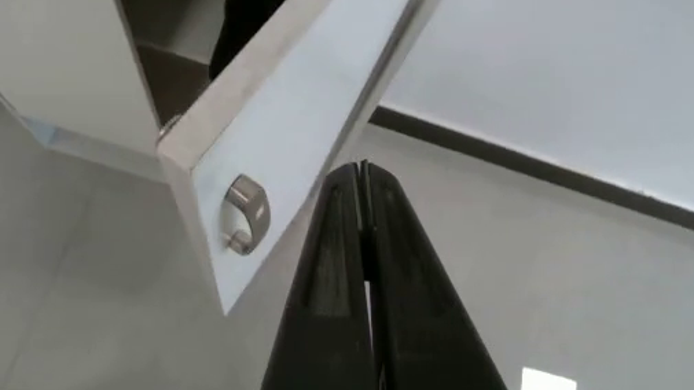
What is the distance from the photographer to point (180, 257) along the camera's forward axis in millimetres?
942

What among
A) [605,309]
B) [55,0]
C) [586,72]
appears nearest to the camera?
[55,0]

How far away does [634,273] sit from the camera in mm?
1168

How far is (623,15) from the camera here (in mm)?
698

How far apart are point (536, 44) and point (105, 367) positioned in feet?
3.27

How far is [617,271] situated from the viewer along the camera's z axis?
3.807ft

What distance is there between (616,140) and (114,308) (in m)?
1.11

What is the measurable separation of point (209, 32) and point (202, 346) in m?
0.61

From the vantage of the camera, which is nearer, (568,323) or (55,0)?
(55,0)

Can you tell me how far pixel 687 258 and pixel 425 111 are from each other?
822mm

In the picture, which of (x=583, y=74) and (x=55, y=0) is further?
(x=583, y=74)

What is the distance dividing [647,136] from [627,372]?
57.6 cm

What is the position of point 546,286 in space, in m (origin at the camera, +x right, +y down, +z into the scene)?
(0.485, 0.224, 1.112)

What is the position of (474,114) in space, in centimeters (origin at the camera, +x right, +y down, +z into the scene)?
(28.3, -17.9, 101.6)

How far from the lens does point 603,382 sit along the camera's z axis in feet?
3.56

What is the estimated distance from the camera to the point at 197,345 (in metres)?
0.90

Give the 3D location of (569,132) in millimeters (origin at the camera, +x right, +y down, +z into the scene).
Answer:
(482, -136, 996)

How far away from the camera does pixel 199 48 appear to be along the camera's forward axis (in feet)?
2.23

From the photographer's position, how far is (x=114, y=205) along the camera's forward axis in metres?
0.94

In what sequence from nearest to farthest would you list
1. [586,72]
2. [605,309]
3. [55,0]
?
[55,0] → [586,72] → [605,309]

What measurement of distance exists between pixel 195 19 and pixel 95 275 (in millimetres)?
560

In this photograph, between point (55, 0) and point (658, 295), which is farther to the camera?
point (658, 295)

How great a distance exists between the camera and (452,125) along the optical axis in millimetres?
1060
